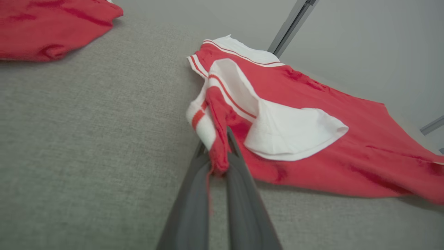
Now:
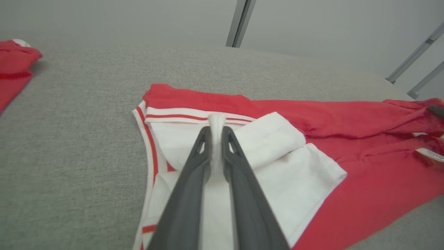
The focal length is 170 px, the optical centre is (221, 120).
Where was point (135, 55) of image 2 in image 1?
[193, 37]
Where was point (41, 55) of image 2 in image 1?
[122, 14]
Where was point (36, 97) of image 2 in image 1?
[114, 42]
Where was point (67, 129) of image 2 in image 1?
[136, 72]
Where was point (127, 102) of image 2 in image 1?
[185, 68]
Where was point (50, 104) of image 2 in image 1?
[124, 51]
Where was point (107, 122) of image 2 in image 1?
[168, 77]
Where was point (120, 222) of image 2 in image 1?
[169, 150]
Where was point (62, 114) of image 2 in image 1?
[134, 60]
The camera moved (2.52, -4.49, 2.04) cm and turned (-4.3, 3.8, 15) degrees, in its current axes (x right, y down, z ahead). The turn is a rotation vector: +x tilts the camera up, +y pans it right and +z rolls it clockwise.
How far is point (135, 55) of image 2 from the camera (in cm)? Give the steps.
In image 1: (193, 37)
Lens distortion: small
With the camera's turn undone = (193, 37) rotated by (4.3, -3.8, -15) degrees = (156, 31)
Shift in y = 31 − 55 = -24 px
Pixels from centre = 31 − 120 = -89 px
Depth = (focal length × move down − pixels from centre × move ahead) ÷ shift = (170 × (-4.49) − (-89) × 2.04) ÷ (-24) = (-763.3 − (-181.56)) ÷ (-24) = -581.74 ÷ (-24) = 24.2 cm
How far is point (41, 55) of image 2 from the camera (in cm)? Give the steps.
In image 1: (122, 14)
Lens distortion: too large to triangulate
Depth by eye ≈ 18.6 cm
